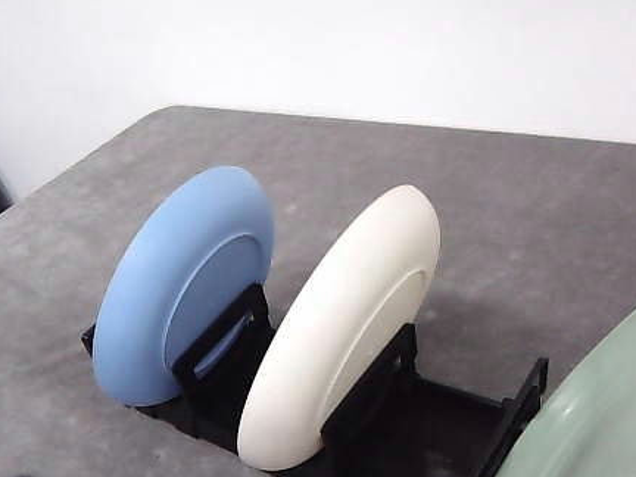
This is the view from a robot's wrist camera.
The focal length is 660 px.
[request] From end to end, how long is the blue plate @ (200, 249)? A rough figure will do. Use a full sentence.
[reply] From one end to the other, the blue plate @ (200, 249) is roughly 0.18 metres.
